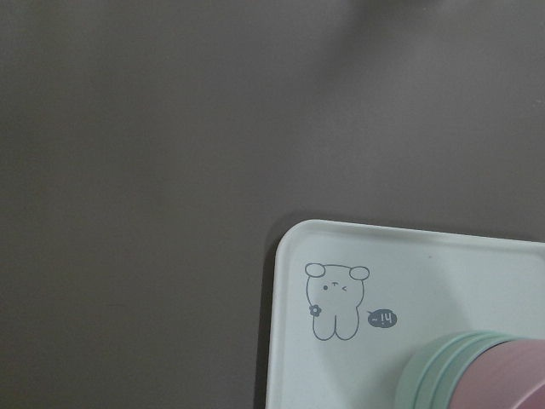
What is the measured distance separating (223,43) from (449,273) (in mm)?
293

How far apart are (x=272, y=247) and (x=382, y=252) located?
102 millimetres

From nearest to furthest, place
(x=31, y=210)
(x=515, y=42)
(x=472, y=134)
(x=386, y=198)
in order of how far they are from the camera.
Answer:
(x=31, y=210)
(x=386, y=198)
(x=472, y=134)
(x=515, y=42)

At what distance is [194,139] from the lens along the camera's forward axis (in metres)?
0.33

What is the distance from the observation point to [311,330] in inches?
12.96

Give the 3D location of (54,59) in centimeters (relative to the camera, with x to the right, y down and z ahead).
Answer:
(-16.8, -11.4, 30.5)

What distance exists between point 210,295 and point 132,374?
7.9 centimetres

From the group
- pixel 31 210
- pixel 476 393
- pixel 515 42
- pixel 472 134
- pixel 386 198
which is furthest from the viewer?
pixel 515 42

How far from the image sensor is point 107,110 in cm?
31.0

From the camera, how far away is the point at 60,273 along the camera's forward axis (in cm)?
28.7

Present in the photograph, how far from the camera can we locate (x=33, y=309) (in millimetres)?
279

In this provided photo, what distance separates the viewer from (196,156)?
324mm

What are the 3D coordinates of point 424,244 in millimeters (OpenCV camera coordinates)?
(141, 35, 368)

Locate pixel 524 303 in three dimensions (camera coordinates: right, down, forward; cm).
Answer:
(24.8, 9.6, 38.9)

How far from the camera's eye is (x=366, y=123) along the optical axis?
37.0cm

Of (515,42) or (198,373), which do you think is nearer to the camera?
(198,373)

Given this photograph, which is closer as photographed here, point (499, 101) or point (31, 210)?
point (31, 210)

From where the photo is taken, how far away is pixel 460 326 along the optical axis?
0.37 metres

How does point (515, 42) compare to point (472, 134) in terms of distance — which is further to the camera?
point (515, 42)

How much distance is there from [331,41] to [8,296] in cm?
33.9

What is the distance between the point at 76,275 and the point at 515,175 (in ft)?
1.38

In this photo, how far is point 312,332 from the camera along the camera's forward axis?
0.33 m

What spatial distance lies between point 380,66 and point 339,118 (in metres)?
0.07
